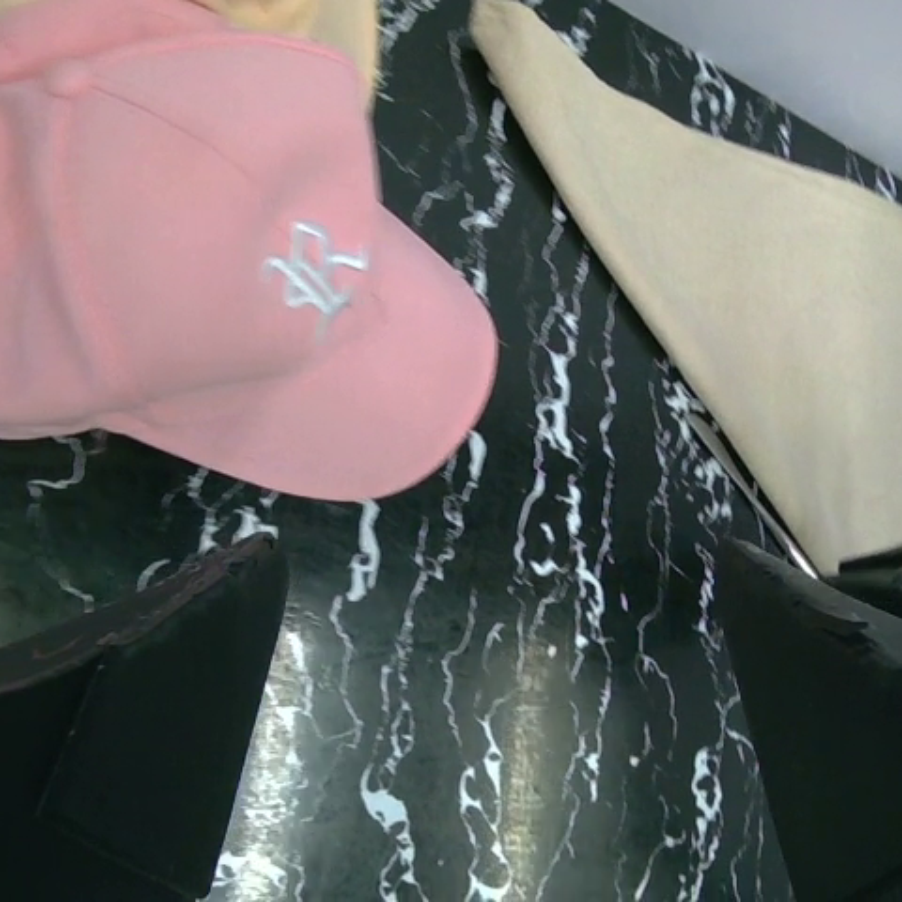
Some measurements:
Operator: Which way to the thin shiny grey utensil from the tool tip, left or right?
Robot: right
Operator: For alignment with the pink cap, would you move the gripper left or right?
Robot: left
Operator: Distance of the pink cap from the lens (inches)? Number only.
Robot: 9.5
